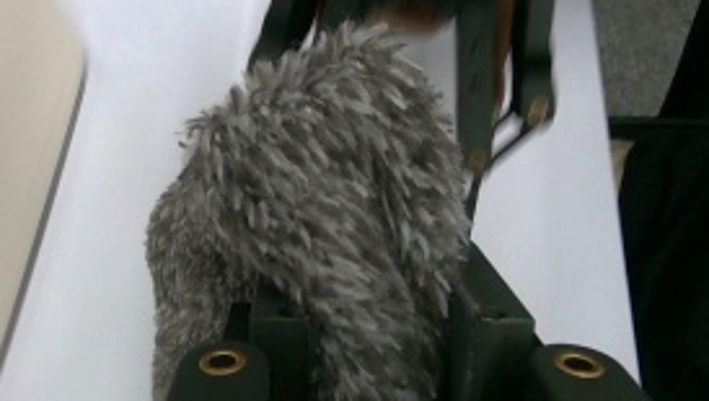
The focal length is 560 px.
Looking at the surface at (658, 24) and the grey fluffy cloth at (324, 236), the one further back is the surface at (658, 24).
distance from the surface at (190, 40) to the surface at (265, 97) is roughly 26cm
Of the surface at (485, 21) and the surface at (210, 241), the one nearer the lens is the surface at (210, 241).
The 3D distance between the grey fluffy cloth at (324, 236) and the surface at (342, 381) comes to 2cm.
The estimated depth of the surface at (342, 381) from the camera is 8cm.
The surface at (9, 9) has a depth from the camera of 24cm.
The surface at (190, 40) appears at a camera distance of 33cm.
Along the camera's viewing axis, the surface at (265, 97) is 9cm out.
